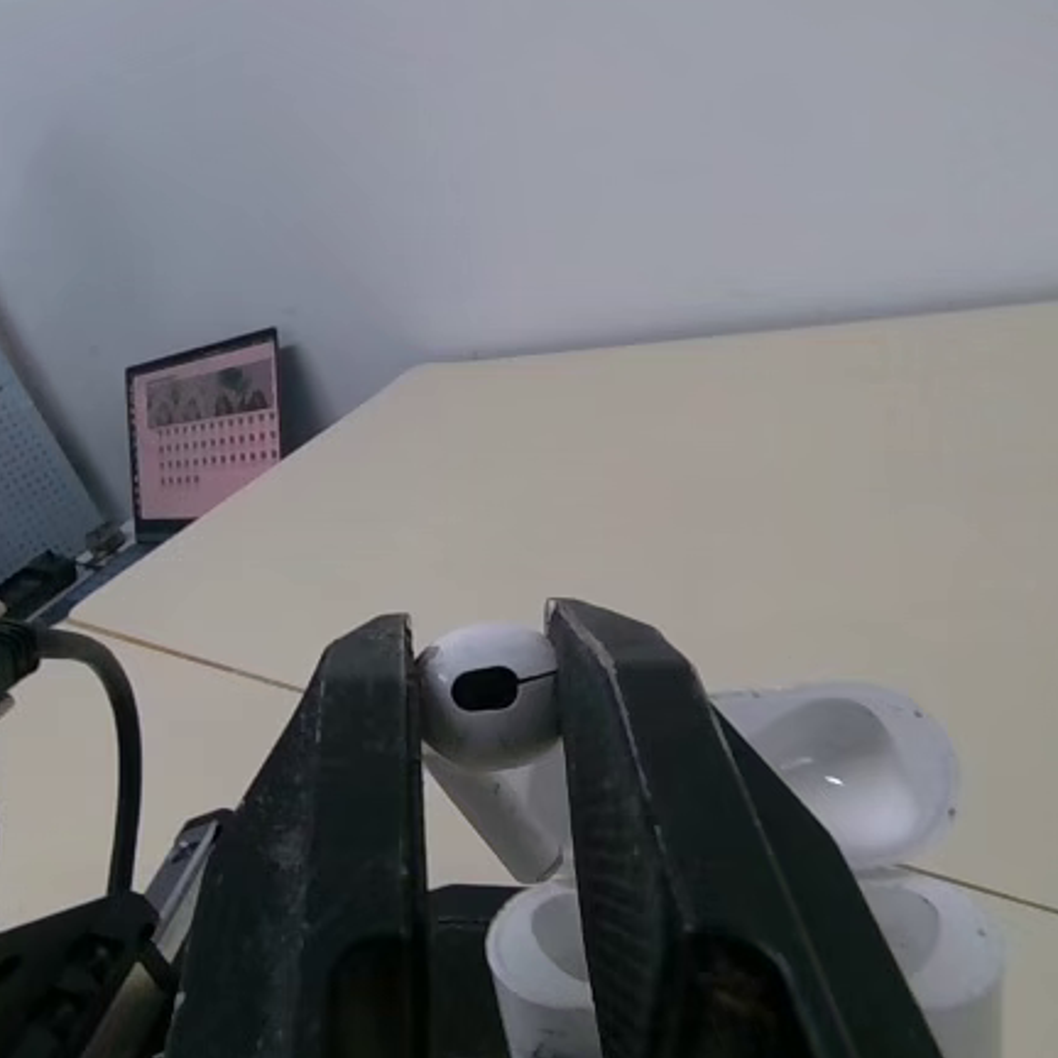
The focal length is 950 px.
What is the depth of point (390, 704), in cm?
7.6
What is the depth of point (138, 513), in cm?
127.0
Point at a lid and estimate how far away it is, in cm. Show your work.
Position in the image: (870, 762)
Endpoints: (802, 686), (934, 841)
Apparent span = sqrt((934 - 802)**2 + (841 - 686)**2) = 204 px
True span ~ 2.1 cm
Depth = focal length * true span / apparent span = 950 * 2.1 / 204 = 9.8 cm
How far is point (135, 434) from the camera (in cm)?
125.8
